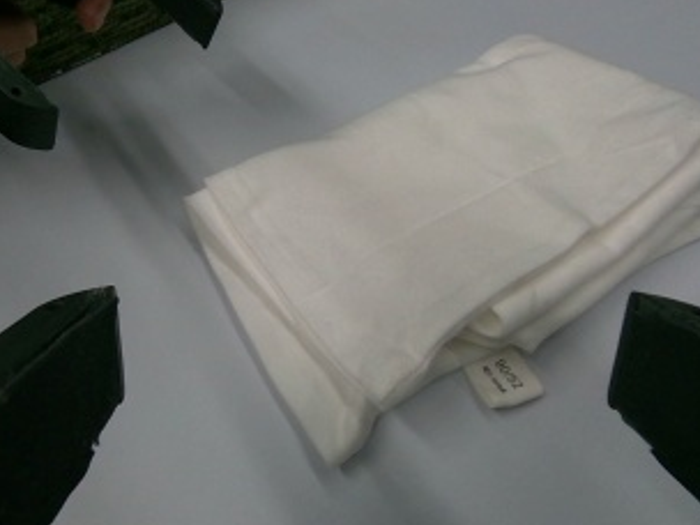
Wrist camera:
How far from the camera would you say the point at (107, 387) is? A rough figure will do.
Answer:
7 cm
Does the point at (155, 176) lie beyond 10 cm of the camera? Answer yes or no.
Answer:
yes
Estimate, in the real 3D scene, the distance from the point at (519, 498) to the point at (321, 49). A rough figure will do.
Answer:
27 cm
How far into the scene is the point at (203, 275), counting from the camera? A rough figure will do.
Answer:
22 cm
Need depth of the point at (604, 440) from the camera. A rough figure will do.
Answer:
17 cm
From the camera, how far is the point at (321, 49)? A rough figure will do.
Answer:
32 cm
